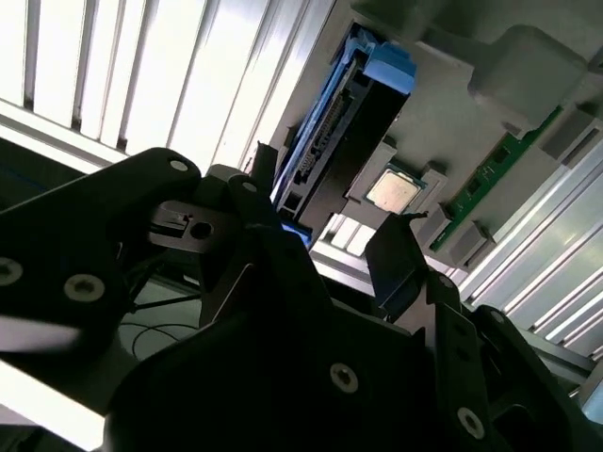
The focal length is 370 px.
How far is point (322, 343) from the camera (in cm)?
6.8
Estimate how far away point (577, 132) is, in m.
0.25
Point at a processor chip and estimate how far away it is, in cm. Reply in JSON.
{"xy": [394, 188], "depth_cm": 29.1}
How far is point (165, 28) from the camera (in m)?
0.26
